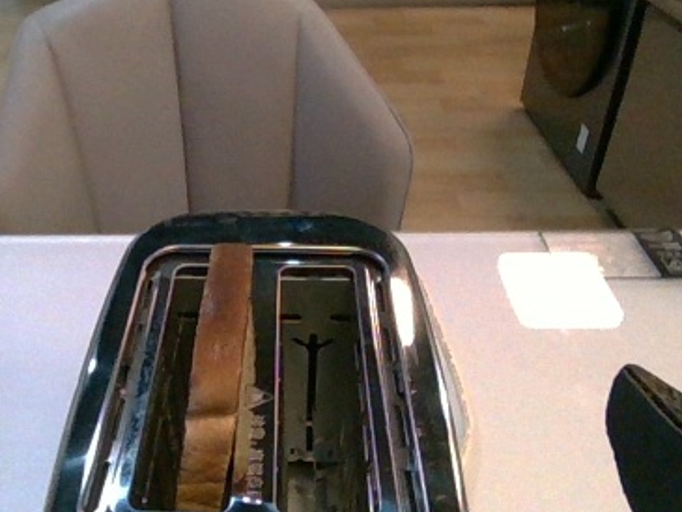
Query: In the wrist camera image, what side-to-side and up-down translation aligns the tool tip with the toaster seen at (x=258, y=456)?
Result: Left 0.1 cm and down 14.2 cm
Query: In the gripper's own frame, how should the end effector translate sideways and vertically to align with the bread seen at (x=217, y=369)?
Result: Left 1.6 cm and down 11.4 cm
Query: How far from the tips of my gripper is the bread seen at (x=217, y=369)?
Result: 17.5 cm
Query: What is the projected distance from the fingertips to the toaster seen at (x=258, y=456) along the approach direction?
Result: 11.7 cm
